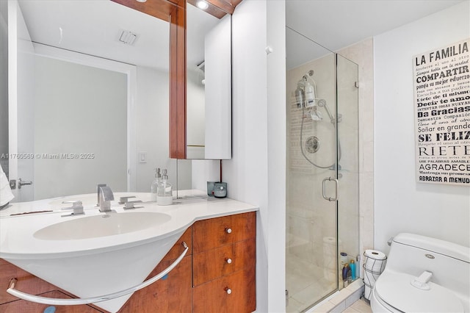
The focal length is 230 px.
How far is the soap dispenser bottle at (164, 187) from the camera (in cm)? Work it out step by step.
Edges: (164, 168), (164, 205)
Actual size ≈ 21.1 cm
Size in pixels = 205 − 168 = 37 px
Distance from the camera = focal length × actual size ÷ size in pixels = 230 × 21.1 ÷ 37 = 131.2 cm
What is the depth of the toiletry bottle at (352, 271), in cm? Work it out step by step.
Edges: (351, 260), (354, 279)
Actual size ≈ 17.1 cm
Size in pixels = √((354 − 351)² + (279 − 260)²) = 19 px
Distance from the camera = focal length × actual size ÷ size in pixels = 230 × 17.1 ÷ 19 = 207.0 cm
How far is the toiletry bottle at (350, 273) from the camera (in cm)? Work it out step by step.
Edges: (349, 263), (350, 283)
Actual size ≈ 16.8 cm
Size in pixels = √((350 − 349)² + (283 − 263)²) = 20 px
Distance from the camera = focal length × actual size ÷ size in pixels = 230 × 16.8 ÷ 20 = 193.2 cm
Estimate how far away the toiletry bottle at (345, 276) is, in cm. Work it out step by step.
Edges: (346, 263), (346, 286)
Actual size ≈ 18.8 cm
Size in pixels = 286 − 263 = 23 px
Distance from the camera = focal length × actual size ÷ size in pixels = 230 × 18.8 ÷ 23 = 188.0 cm
